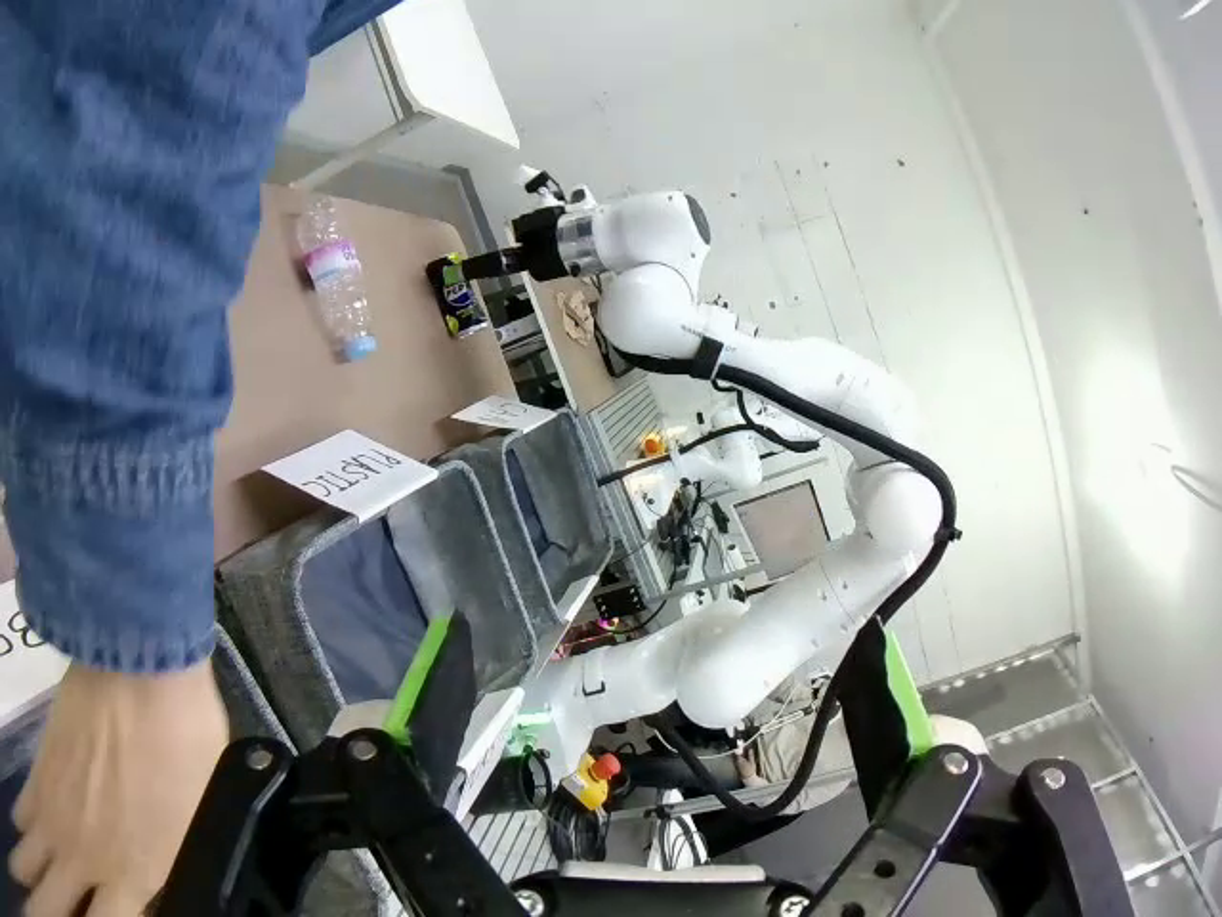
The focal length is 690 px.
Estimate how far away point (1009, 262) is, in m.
2.927
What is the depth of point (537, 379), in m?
2.178
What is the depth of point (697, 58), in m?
3.011
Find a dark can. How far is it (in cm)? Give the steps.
Position in the image: (464, 316)
Opposite edges: (439, 258), (472, 334)
Apparent size = sqrt((472 - 439)^2 + (334 - 258)^2) = 83 px
Actual size ≈ 11.5 cm
Distance from the camera = focal length * actual size / apparent size = 690 * 11.5 / 83 = 95.6 cm
